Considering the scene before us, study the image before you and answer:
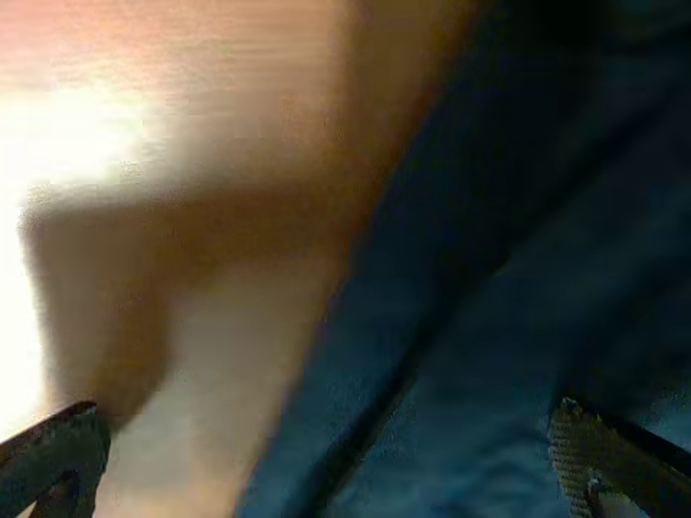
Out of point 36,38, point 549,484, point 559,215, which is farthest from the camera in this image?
point 549,484

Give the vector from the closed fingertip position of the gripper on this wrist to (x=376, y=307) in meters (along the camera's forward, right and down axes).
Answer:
(0.002, 0.011, -0.024)

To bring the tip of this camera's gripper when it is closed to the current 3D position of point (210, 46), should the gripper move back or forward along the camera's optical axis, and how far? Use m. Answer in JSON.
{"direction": "back", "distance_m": 0.020}

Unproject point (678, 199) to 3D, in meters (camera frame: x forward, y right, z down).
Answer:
(0.090, 0.063, -0.011)

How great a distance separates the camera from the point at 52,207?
0.260 feet

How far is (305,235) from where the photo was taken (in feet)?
0.293

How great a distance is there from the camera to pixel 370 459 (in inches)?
4.29

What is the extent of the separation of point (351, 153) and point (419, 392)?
0.178 feet

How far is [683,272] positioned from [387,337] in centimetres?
6.1

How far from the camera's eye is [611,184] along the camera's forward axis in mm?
90

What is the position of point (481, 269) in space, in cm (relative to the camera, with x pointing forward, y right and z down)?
(9.5, 2.7, 0.2)

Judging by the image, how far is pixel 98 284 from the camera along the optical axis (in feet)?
0.281

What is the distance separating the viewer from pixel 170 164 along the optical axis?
0.263 feet

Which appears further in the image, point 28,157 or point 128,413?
point 128,413

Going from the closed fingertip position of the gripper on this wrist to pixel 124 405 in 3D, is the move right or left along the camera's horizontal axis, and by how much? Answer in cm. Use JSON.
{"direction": "left", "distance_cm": 4.2}

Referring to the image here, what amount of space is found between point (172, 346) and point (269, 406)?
26 mm

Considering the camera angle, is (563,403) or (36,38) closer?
(36,38)

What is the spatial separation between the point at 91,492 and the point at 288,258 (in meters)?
0.059

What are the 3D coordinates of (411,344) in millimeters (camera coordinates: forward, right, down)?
(100, 14, 18)

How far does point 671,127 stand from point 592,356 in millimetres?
48

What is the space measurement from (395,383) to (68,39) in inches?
3.46

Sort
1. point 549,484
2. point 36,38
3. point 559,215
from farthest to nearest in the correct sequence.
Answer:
point 549,484, point 559,215, point 36,38

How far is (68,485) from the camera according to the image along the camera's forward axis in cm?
8.2

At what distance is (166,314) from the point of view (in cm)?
9.0

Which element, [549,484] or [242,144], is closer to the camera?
[242,144]

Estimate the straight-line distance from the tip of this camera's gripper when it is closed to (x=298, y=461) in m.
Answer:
0.019

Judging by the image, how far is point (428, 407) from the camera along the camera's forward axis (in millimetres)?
105
